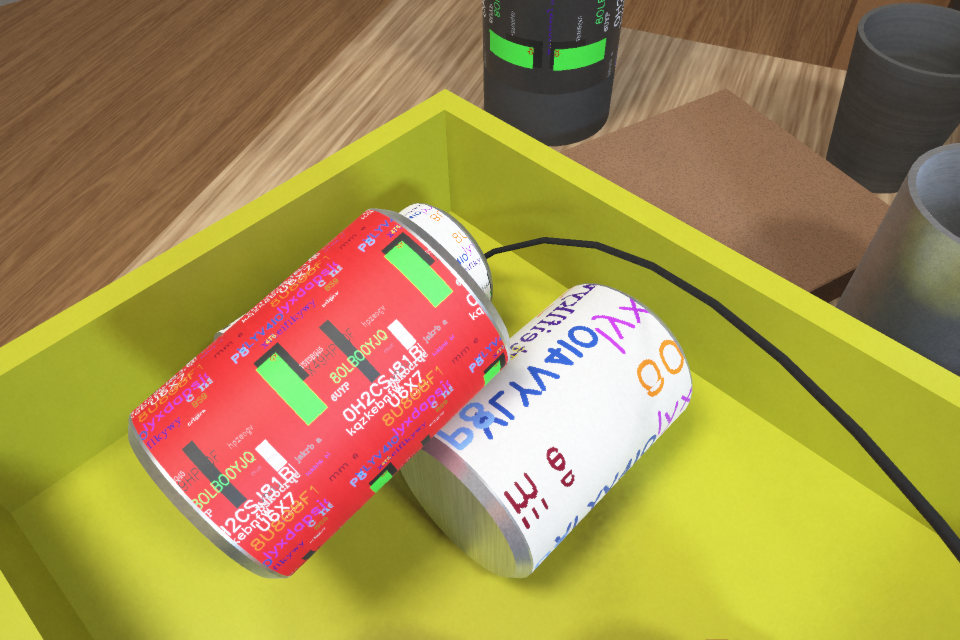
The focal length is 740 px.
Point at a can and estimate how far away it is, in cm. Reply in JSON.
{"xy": [320, 393], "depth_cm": 21.9}
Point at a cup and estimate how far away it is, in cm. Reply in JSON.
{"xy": [896, 94], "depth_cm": 40.4}
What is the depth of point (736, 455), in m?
0.342
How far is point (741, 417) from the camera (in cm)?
35.5
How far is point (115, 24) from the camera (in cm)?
234.3
